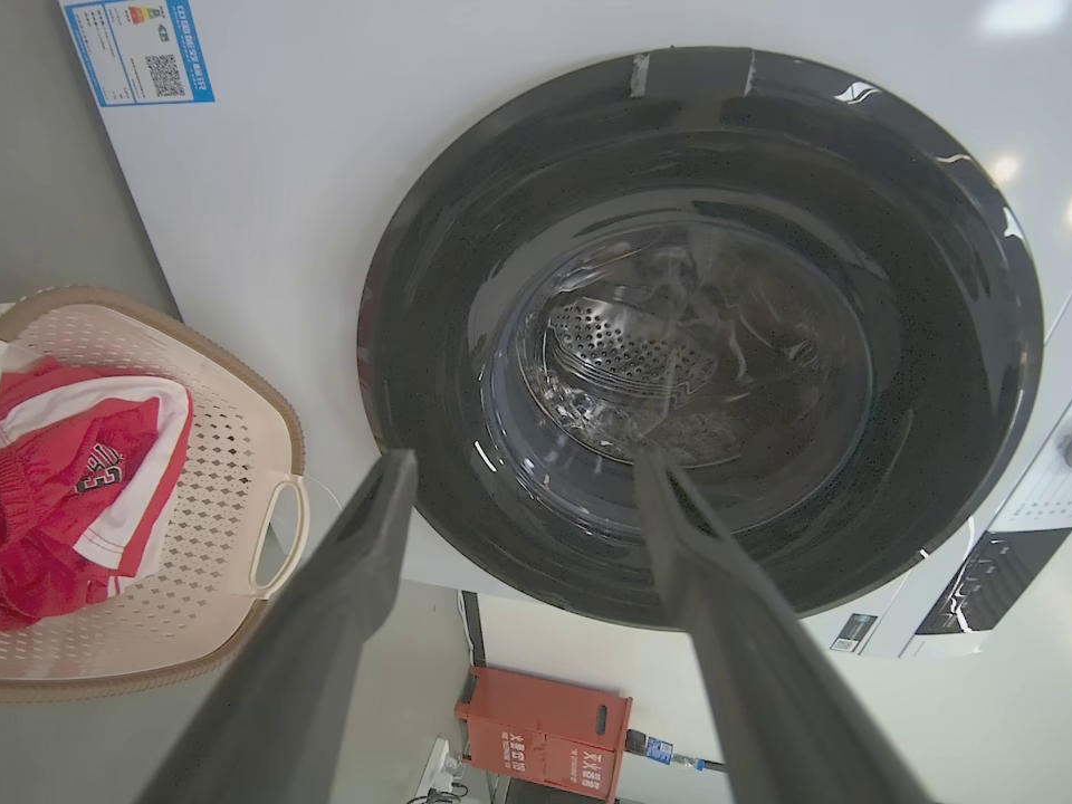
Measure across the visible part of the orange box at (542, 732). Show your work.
Physical span ~ 41.3 cm
Edges: (455, 713), (622, 751)
Apparent span = sqrt((622 - 455)**2 + (751 - 713)**2) = 171 px
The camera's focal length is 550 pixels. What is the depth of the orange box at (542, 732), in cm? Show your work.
Distance = focal length * physical span / apparent span = 550 * 41.3 / 171 = 132.8 cm
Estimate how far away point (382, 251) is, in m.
0.401
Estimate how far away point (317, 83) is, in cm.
37.5
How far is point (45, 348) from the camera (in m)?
0.400
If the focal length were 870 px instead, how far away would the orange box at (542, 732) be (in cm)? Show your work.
Distance = focal length * physical span / apparent span = 870 * 41.3 / 171 = 210.1 cm
